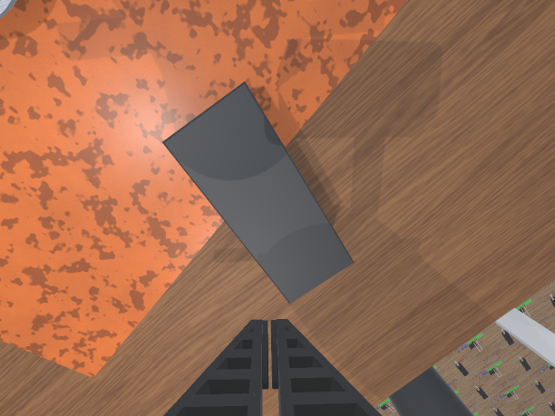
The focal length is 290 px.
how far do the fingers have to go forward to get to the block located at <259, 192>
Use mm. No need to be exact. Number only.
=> 75
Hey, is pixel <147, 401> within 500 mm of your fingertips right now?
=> yes
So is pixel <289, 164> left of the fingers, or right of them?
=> right
